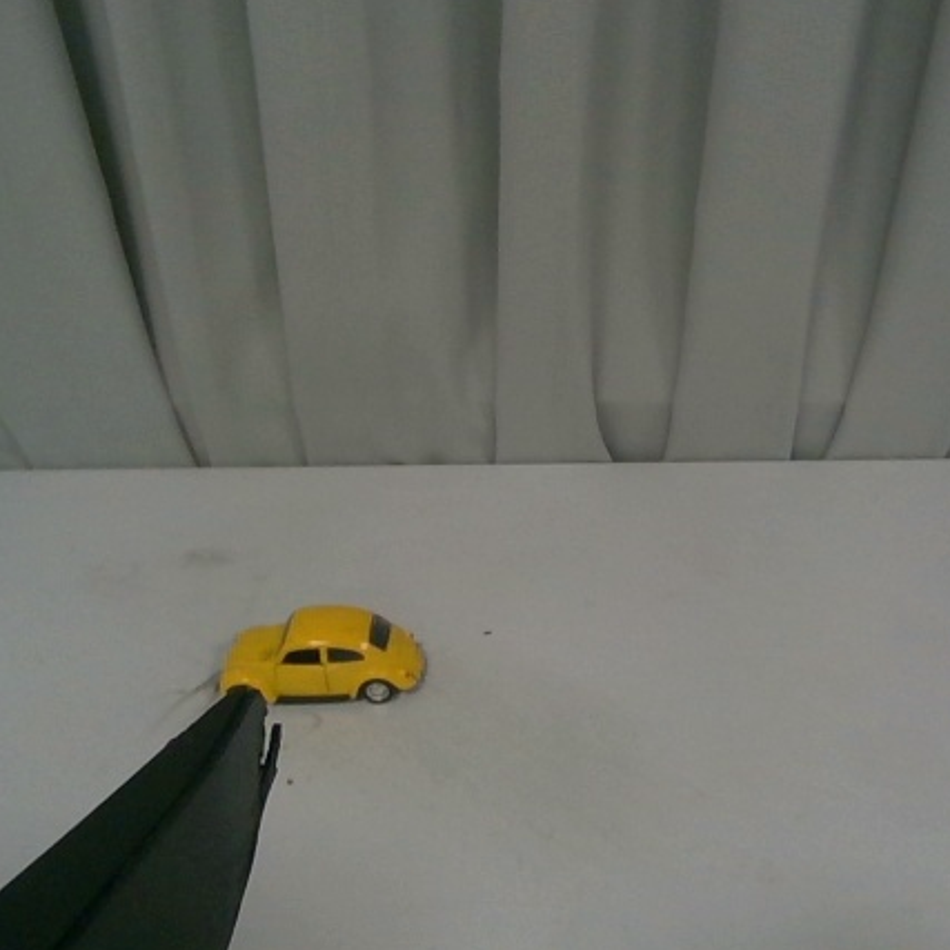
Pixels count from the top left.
Query: need to line the fingers up with the car located at (323, 655), which way, left or right?
Result: left
Query: Give the along-axis distance from the fingertip plane to the car located at (323, 655). (in millimetres)
Result: around 235mm
